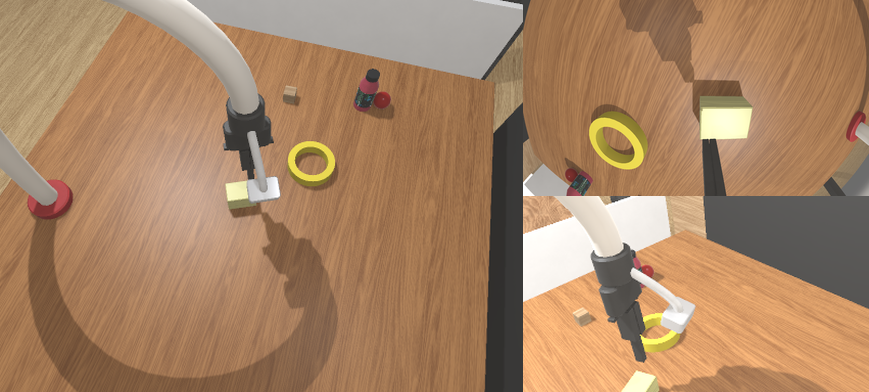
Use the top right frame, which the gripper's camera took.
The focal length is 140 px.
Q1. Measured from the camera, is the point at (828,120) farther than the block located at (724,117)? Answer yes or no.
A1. yes

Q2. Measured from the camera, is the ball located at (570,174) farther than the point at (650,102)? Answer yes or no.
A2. yes

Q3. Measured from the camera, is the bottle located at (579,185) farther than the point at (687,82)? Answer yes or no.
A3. yes

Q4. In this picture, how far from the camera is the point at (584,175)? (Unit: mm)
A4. 258mm

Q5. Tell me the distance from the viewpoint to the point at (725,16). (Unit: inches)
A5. 6.3in

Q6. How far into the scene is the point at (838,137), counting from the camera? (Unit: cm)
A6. 23.1cm

